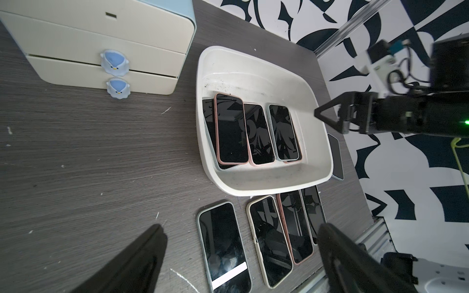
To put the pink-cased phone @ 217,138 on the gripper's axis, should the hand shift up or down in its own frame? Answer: down
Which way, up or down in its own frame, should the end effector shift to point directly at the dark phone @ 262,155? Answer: down
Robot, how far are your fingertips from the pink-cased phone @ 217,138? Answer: 24.6 cm
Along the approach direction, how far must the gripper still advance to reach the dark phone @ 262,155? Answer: 27.1 cm
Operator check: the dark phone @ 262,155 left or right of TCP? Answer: right
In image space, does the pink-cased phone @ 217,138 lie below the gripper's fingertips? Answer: no
